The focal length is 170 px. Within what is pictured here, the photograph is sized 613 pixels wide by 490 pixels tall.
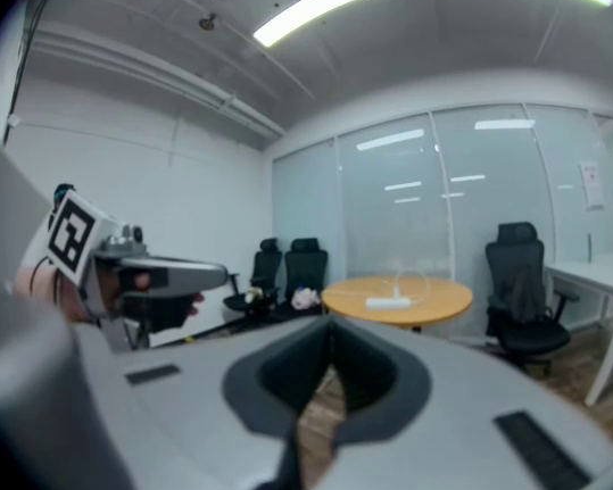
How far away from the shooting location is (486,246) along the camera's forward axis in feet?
2.907

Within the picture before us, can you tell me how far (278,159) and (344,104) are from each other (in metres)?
1.199

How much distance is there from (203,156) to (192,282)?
2.345 m

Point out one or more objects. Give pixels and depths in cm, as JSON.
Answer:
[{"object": "strip", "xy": [391, 304], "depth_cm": 74.9}]

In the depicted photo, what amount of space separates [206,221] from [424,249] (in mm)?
2349

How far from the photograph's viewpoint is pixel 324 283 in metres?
1.990

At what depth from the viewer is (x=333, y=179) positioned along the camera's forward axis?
1.853m

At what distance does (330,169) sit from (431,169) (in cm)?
109.7

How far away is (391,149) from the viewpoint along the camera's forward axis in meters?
1.439

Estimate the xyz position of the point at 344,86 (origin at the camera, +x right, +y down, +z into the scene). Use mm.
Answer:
(432, -2085, 1699)

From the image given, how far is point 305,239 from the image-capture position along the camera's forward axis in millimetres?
1971

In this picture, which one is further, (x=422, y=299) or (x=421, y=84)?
(x=421, y=84)

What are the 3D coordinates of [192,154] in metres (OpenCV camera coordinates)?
(-1.389, -1.052, 1.732)

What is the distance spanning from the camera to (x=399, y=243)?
57.52 inches

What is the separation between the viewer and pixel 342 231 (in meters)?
1.806

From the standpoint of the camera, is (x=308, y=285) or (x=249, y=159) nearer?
(x=308, y=285)

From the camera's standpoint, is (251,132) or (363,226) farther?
(251,132)

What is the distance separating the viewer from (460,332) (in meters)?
1.112
